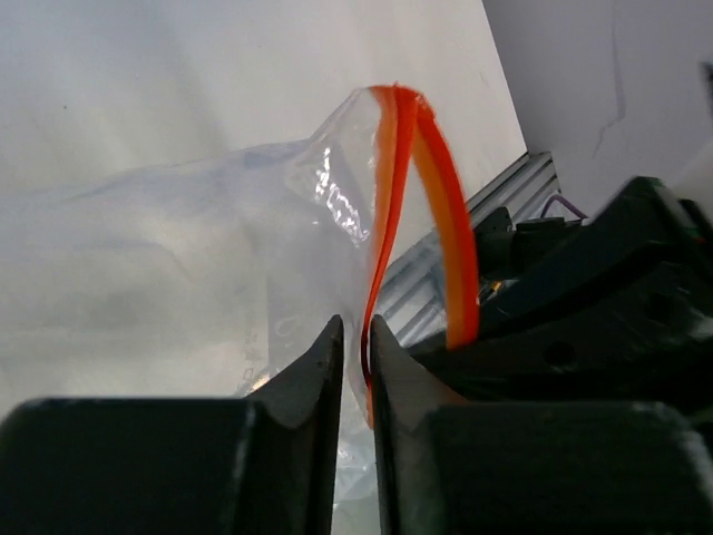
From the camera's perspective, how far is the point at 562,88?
712mm

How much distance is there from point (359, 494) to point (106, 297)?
0.994 feet

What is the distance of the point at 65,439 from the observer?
32 mm

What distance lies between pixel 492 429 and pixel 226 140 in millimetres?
364

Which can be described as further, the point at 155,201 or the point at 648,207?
the point at 155,201

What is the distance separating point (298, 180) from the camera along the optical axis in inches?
15.79

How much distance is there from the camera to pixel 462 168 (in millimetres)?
592

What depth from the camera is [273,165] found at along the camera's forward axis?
38.5cm

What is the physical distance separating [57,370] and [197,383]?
9.3cm

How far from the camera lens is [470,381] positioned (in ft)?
0.499

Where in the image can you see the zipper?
(390, 167)

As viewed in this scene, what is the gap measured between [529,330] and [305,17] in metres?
0.392

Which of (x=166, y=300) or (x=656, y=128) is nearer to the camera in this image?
(x=166, y=300)

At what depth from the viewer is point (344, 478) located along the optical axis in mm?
417

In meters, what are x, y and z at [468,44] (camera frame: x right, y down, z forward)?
(0.158, -0.320, 0.621)

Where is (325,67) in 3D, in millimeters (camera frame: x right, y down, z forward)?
(-33, -199, 432)

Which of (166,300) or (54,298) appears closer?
(54,298)

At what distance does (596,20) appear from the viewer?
25.12 inches
